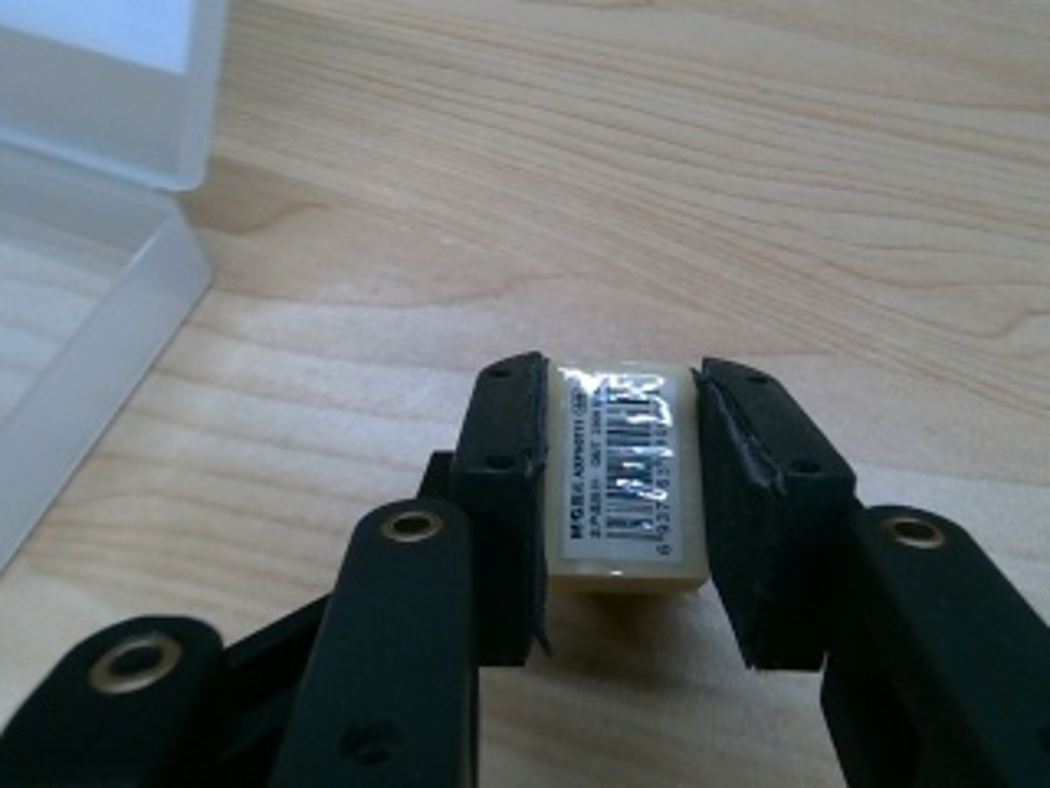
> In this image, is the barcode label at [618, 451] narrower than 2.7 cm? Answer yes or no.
yes
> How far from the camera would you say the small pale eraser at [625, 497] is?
9 cm from the camera.
